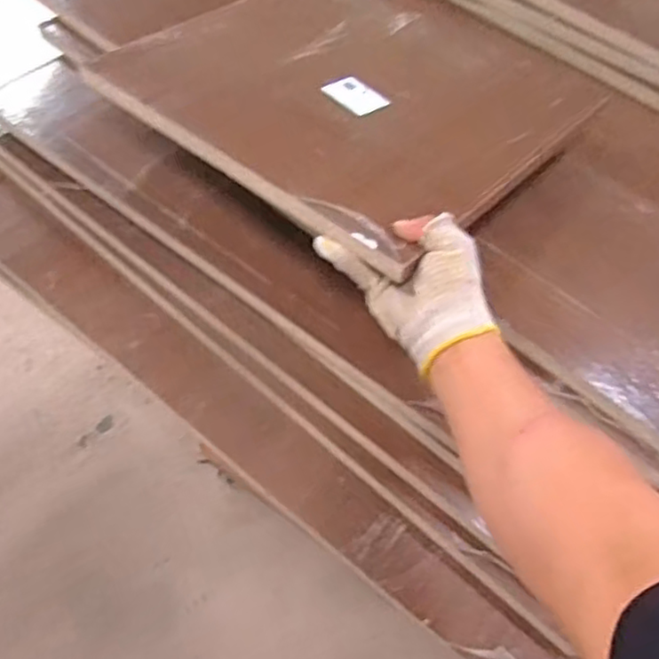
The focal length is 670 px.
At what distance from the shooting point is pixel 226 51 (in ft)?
2.231

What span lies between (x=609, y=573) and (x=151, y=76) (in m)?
0.570

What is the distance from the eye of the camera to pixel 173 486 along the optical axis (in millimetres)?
1288

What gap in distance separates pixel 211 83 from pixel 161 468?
859 mm

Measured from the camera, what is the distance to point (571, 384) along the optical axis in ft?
1.932

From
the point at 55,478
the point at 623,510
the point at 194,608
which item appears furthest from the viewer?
the point at 55,478

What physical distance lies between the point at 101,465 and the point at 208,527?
0.825 ft

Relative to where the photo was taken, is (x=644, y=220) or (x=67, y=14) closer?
(x=644, y=220)

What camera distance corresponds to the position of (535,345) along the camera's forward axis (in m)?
0.605

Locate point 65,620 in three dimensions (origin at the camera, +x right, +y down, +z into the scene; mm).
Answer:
(-450, 495, 1152)

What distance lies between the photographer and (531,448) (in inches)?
16.48

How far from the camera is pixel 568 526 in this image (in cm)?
37.6

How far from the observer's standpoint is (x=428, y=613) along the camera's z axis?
1.874ft

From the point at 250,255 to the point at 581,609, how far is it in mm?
420

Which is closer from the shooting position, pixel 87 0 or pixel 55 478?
pixel 87 0

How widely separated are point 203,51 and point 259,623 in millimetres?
916

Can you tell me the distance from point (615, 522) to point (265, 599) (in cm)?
92.4

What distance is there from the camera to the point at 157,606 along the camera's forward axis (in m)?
1.173

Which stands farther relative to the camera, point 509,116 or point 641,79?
point 641,79

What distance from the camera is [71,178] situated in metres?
0.720

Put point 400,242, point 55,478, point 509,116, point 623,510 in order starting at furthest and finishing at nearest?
1. point 55,478
2. point 509,116
3. point 400,242
4. point 623,510

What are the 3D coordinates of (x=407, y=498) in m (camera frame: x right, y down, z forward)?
(0.070, 0.151, 0.605)

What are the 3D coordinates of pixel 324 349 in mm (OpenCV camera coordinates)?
(-5, 19, 631)
